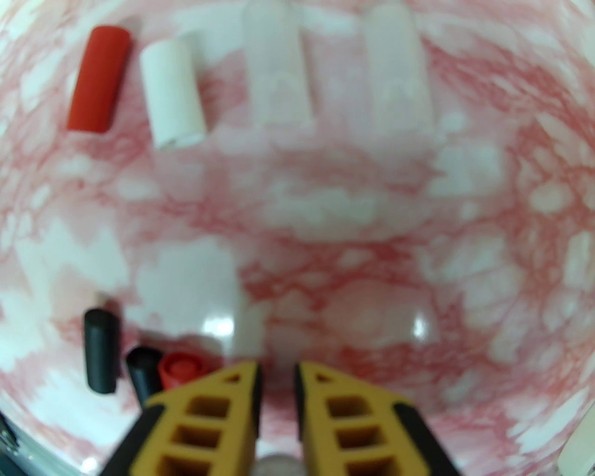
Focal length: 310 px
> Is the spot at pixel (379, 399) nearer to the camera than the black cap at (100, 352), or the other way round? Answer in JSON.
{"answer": "spot at pixel (379, 399)"}
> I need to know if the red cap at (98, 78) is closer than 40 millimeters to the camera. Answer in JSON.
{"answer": false}
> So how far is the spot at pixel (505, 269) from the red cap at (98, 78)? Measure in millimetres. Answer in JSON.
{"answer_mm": 143}
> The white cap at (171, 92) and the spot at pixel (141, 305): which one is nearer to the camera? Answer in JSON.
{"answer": "white cap at (171, 92)"}
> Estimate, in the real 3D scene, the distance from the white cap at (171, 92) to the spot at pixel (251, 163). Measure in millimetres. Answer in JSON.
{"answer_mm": 30}
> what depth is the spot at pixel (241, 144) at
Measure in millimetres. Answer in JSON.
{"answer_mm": 85}
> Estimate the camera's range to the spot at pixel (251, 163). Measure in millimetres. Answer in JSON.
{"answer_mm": 86}
